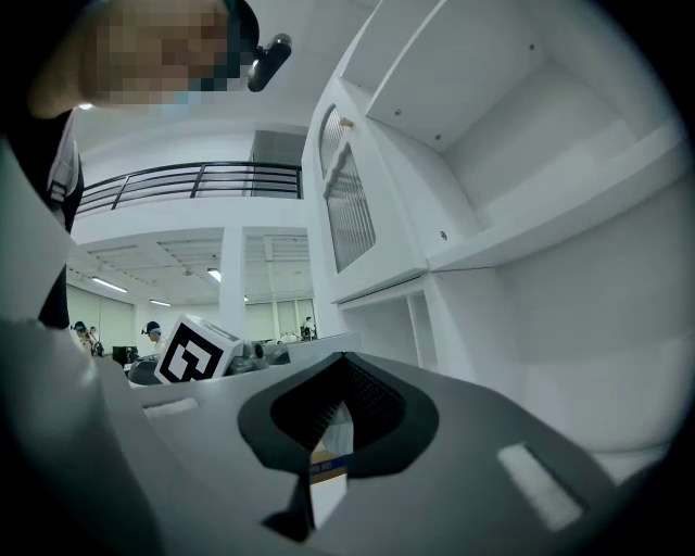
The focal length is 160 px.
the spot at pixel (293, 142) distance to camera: 286.1 cm
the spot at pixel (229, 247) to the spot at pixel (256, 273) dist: 187.0 cm
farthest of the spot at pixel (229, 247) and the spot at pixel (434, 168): the spot at pixel (229, 247)
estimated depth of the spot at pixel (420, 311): 44.1 cm
